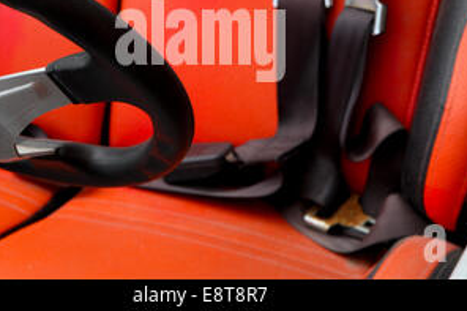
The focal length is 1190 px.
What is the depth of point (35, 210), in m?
1.22
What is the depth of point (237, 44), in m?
1.22
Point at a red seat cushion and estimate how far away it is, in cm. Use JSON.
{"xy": [164, 242], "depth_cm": 116.2}
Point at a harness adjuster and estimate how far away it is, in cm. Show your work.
Position in the image: (341, 218)
Endpoints: (303, 218), (374, 218)
Span in the image = 374 − 303 = 71 px
Physical span ≈ 7.3 cm
Distance = focal length × physical span ÷ span in the image = 1190 × 7.3 ÷ 71 = 122.4 cm
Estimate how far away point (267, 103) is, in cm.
123.0
